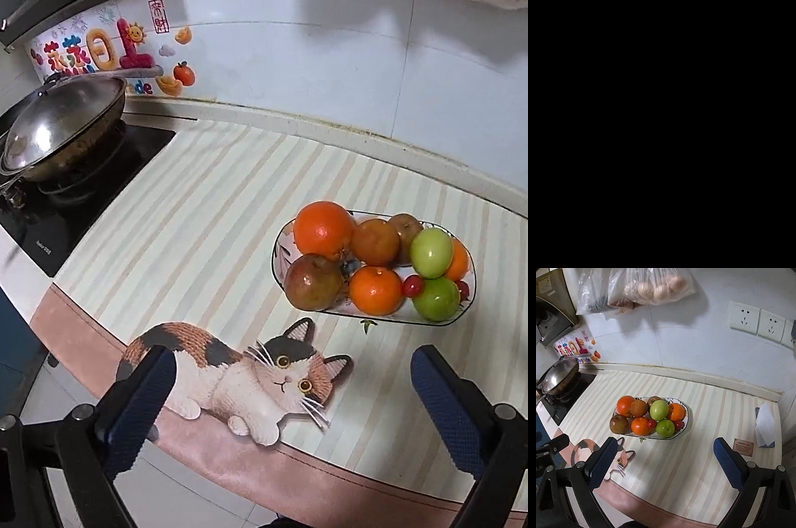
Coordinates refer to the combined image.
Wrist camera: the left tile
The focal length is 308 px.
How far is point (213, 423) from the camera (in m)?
0.310
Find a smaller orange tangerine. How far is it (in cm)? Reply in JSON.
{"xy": [375, 289], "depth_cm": 32.8}
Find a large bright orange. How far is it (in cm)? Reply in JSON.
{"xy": [323, 230], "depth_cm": 35.0}
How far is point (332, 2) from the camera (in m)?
0.321
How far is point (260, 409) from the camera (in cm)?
31.8
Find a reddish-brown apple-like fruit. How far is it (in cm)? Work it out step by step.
Location: (313, 282)
Edges: (285, 274), (344, 293)
Apparent size = sqrt((344 - 285)^2 + (293 - 274)^2) = 62 px
Actual size ≈ 6.8 cm
Depth = focal length * actual size / apparent size = 308 * 6.8 / 62 = 33.8 cm
